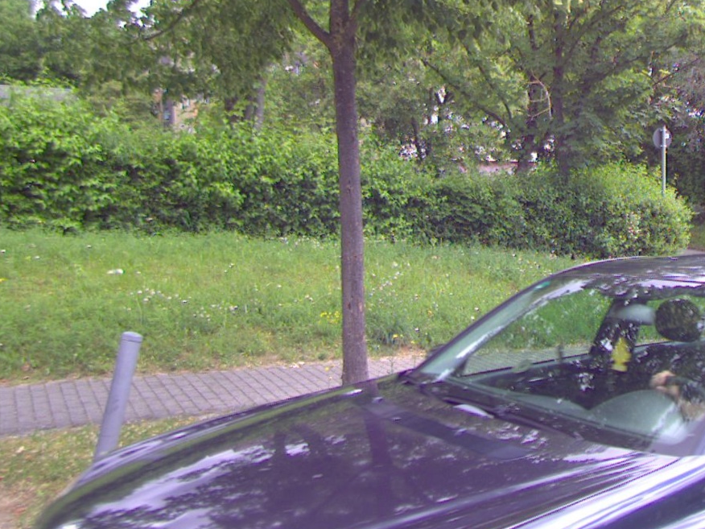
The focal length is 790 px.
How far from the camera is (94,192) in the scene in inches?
413

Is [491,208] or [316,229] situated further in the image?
[491,208]

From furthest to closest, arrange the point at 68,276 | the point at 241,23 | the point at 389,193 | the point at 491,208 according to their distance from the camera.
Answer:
the point at 491,208
the point at 389,193
the point at 68,276
the point at 241,23

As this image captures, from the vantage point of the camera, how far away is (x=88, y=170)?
10.7 meters

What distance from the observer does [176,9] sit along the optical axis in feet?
17.0

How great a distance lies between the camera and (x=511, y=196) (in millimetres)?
13065

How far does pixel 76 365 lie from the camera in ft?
23.3

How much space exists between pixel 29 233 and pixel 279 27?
16.4 feet

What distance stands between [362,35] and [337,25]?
7.0 inches

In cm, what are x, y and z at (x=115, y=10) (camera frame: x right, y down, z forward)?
(-148, -156, 535)

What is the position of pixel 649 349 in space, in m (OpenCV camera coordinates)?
(1.48, 0.41, 3.77)

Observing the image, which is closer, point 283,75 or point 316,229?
point 316,229

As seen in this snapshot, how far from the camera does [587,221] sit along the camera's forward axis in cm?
1412

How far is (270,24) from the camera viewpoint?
5747mm

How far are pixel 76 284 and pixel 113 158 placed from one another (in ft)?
9.17

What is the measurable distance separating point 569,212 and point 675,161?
14438mm

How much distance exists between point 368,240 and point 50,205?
4036mm

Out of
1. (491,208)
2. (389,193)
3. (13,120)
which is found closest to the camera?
(13,120)

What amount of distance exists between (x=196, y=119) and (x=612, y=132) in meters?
7.09

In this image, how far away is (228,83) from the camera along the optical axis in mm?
5926

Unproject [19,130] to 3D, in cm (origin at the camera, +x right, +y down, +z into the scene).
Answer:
(-388, -155, 1021)

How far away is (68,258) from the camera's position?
907 centimetres
